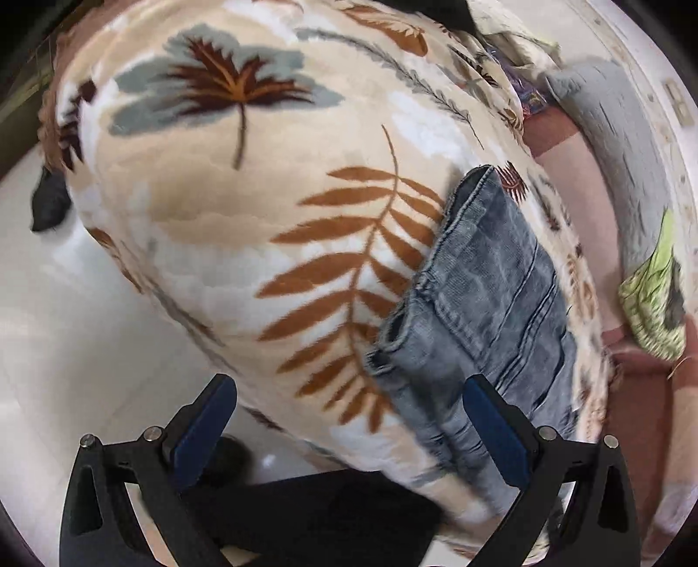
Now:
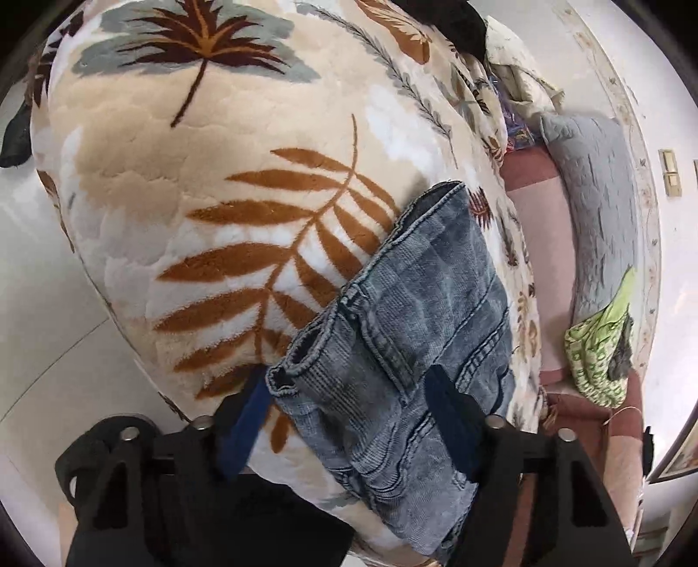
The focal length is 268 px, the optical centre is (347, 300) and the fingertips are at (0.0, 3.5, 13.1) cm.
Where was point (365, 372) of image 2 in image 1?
[445, 342]
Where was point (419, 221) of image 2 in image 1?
[463, 208]
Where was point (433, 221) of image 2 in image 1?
[475, 206]
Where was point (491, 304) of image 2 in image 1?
[540, 270]
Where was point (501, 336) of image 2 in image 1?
[553, 298]
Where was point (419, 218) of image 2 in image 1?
[462, 206]
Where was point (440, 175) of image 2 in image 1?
[471, 160]
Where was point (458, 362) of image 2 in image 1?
[520, 327]
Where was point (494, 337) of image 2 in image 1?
[548, 300]
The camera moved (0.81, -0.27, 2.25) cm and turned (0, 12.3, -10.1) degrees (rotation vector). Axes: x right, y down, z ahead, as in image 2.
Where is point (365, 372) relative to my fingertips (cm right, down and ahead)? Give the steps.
Same point in image 1: (445, 342)
Lens distortion: too large to triangulate
Depth ≈ 10.7 cm
Right of the camera = (x − centre x) × depth / focal length = (365 − 347) × 10.7 / 268 = 0.7 cm
Down from the camera = (y − centre y) × depth / focal length = (372 − 300) × 10.7 / 268 = 2.9 cm
From the fingertips = (right, down, depth) − fingertips = (0.7, 2.9, 10.7) − (0.0, 3.5, 13.1) = (0.7, -0.6, -2.4) cm
If I closed now, would that point be between the fingertips? maybe
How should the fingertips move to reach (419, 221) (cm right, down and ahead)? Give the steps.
Same point in image 1: (463, 208)
Lens distortion: too large to triangulate
Depth ≈ 13.8 cm
Right of the camera ≈ 3.9 cm
Down from the camera ≈ -4.3 cm
From the fingertips = (right, down, depth) − fingertips = (3.9, -4.3, 13.8) − (0.0, 3.5, 13.1) = (3.9, -7.8, 0.7) cm
If I closed now, would that point be between the fingertips? no
